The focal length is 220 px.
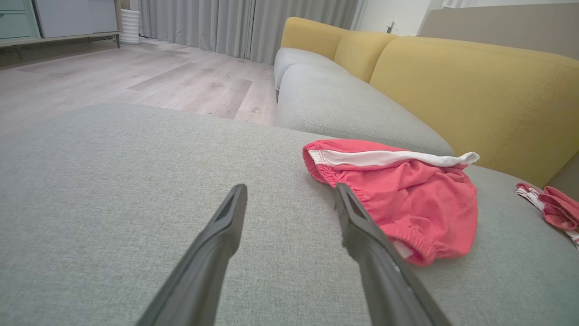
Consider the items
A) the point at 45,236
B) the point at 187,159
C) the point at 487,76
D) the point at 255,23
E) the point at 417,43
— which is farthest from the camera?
the point at 255,23

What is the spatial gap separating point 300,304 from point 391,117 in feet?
2.366

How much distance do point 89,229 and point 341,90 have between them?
35.57 inches

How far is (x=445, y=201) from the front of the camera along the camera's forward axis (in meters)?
0.252

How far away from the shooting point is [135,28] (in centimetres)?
246.9

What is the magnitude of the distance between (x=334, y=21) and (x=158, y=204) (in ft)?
12.300

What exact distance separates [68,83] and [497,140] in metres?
2.124

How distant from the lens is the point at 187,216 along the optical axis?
20.3cm

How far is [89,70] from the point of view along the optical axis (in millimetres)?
1526

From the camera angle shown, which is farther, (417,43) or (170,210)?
(417,43)

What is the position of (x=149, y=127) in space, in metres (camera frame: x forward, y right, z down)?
(0.332, -0.212, -0.070)

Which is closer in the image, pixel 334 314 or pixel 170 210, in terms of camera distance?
pixel 334 314

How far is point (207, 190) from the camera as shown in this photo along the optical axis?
0.235 metres

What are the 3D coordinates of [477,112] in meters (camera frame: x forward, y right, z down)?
(0.707, 0.620, -0.198)

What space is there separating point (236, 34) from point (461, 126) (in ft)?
10.845

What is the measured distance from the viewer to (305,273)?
182 millimetres

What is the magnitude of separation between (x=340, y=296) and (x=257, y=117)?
1.387 m

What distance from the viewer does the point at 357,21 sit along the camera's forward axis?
291.5 cm

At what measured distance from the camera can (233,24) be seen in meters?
3.080

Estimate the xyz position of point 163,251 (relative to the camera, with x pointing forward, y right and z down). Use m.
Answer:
(0.172, -0.100, 0.062)

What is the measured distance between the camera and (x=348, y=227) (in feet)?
0.276

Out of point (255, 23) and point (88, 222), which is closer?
point (88, 222)

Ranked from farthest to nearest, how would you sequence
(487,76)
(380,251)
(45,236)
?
(487,76), (45,236), (380,251)
